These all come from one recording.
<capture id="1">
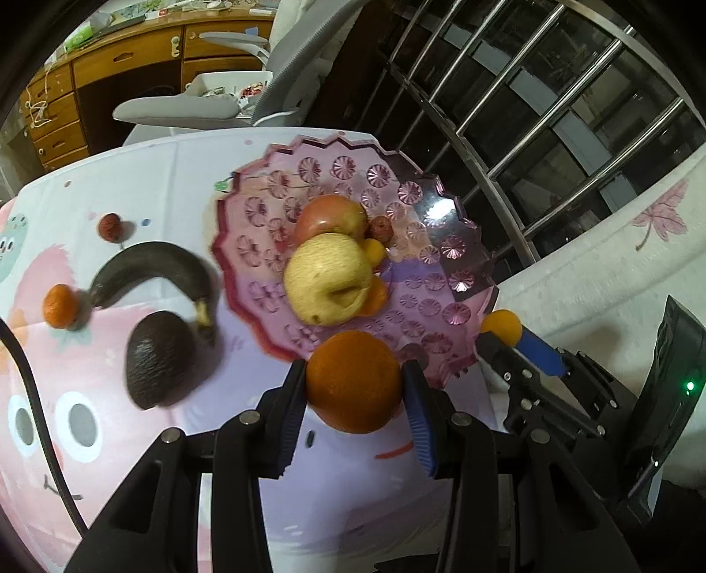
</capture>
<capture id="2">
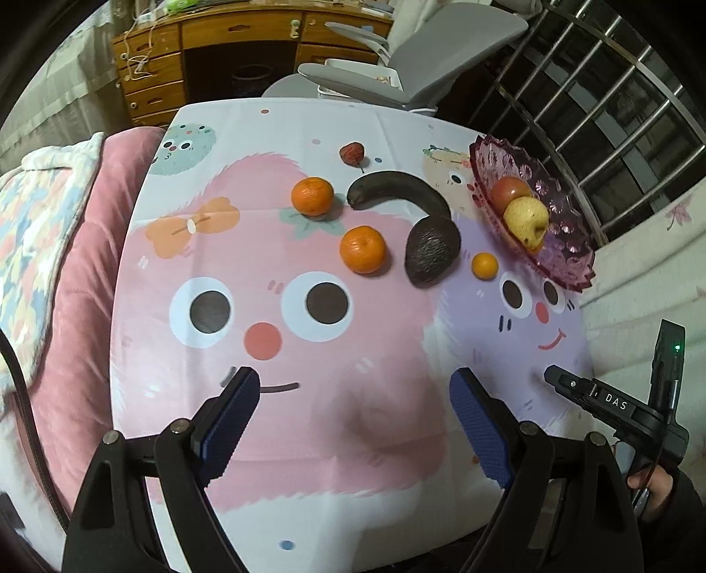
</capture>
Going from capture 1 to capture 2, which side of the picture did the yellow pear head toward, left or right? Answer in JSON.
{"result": "right"}
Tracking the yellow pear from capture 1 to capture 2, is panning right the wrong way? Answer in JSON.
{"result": "no"}
